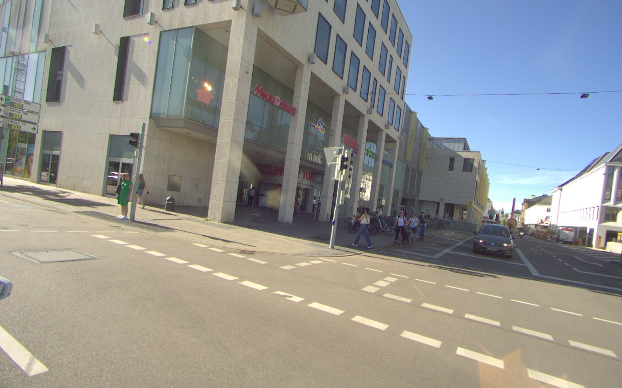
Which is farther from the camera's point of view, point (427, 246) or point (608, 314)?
point (427, 246)

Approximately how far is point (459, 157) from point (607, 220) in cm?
2381

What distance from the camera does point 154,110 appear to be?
17.1 meters

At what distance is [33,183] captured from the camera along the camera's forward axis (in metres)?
22.1

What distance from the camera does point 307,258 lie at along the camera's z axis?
30.4 ft

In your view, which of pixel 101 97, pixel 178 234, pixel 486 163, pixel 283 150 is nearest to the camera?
pixel 178 234

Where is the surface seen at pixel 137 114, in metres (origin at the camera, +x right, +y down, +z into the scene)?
(-9.59, -4.65, 17.57)

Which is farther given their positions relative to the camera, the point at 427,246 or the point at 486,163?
the point at 486,163

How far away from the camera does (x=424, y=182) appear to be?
6383cm

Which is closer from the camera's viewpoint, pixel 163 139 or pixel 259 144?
pixel 163 139

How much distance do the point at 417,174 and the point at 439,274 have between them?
58299 mm

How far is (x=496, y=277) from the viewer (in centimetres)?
997

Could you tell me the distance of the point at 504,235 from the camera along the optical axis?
1674 cm

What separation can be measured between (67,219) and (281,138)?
14.8 meters

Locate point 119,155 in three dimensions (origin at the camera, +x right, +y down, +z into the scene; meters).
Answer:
(-11.03, -2.62, 18.28)

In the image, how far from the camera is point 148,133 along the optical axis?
56.5ft

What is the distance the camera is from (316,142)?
2759cm

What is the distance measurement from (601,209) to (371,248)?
187ft

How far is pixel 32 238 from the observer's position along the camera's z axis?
6688mm

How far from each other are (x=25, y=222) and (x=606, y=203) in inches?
2679

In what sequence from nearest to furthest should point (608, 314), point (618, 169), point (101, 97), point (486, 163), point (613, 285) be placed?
point (608, 314)
point (613, 285)
point (101, 97)
point (618, 169)
point (486, 163)

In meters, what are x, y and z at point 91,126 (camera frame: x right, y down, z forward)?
(-13.42, -4.44, 19.44)

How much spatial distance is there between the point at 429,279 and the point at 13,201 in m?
16.6
